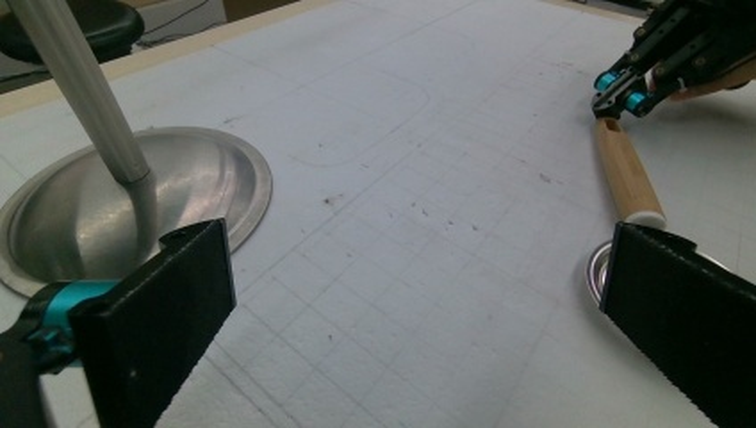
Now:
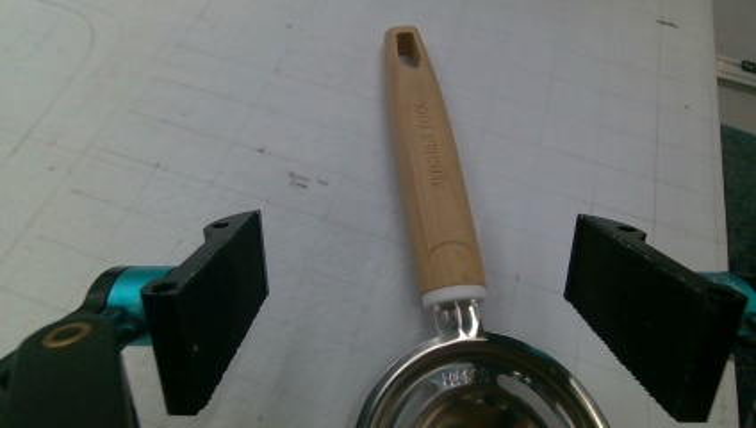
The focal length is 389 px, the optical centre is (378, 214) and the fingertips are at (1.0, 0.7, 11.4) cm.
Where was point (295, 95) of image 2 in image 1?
[541, 143]
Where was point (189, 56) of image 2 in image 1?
[480, 115]
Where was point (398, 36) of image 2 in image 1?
[606, 121]
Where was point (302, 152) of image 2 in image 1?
[547, 167]
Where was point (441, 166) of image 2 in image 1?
[636, 167]
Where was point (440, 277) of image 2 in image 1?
[638, 208]
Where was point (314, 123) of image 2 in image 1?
[553, 157]
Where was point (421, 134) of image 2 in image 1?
[625, 159]
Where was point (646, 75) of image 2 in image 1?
out of view
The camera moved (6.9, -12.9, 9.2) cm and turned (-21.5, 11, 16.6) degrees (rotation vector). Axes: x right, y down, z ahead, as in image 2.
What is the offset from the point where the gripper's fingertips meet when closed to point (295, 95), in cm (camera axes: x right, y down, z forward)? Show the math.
Same point in image 1: (541, 143)
Lens distortion: small
Corrected for the turn = (541, 143) rotated by (21.5, -11, -16.6) degrees = (427, -57)
Shift in y = -57 − 95 = -152 px
Pixels from centre = -57 − 214 = -271 px
Depth = (focal length × move down − pixels from centre × move ahead) / shift = (389 × (-12.9) − (-271) × 9.2) / (-152) = (-5018.1 − (-2493.2)) / (-152) = -2524.9 / (-152) = 16.6 cm
Right of the camera = (x − centre x) × depth / focal length = (295 − 378) × 16.6 / 389 = -3.5 cm
Down from the camera = (y − centre y) × depth / focal length = (95 − 214) × 16.6 / 389 = -5.1 cm
From the fingertips = (right, down, depth) − fingertips = (-3.5, -5.1, 16.6) − (1.0, 0.7, 11.4) = (-4.5, -5.8, 5.2) cm
Is that point where the fingertips would close? no
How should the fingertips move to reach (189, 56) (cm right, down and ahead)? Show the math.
Same point in image 1: (480, 115)
Lens distortion: small
Corrected for the turn = (480, 115) rotated by (21.5, -11, -16.6) degrees = (354, -79)
Shift in x = 354 − 189 = 165 px
Pixels from centre = 354 − 378 = -24 px
Depth = (focal length × move right − pixels from centre × move ahead) / shift = (389 × 6.9 − (-24) × 9.2) / 165 = (2684.1 − (-220.8)) / 165 = 2904.9 / 165 = 17.6 cm
Right of the camera = (x − centre x) × depth / focal length = (189 − 378) × 17.6 / 389 = -8.6 cm
Down from the camera = (y − centre y) × depth / focal length = (56 − 214) × 17.6 / 389 = -7.1 cm
From the fingertips = (right, down, depth) − fingertips = (-8.6, -7.1, 17.6) − (1.0, 0.7, 11.4) = (-9.6, -7.8, 6.2) cm
Is that point where the fingertips would close? no
